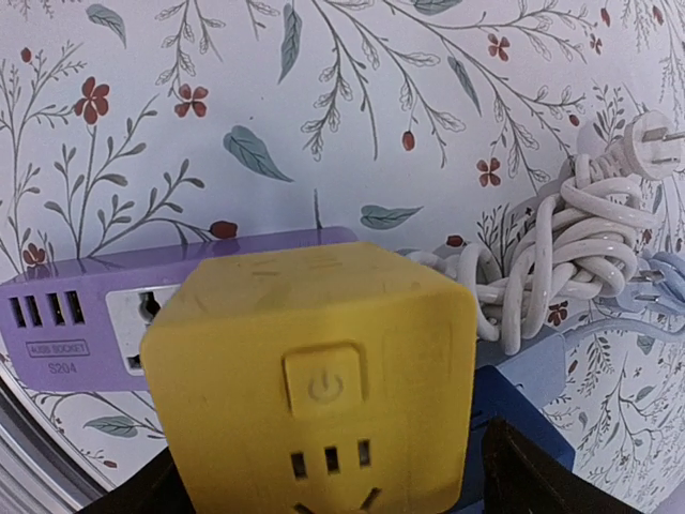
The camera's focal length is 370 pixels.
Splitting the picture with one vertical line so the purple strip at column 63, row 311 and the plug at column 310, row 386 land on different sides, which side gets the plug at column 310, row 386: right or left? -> right
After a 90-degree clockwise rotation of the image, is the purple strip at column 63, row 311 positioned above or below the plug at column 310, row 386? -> above
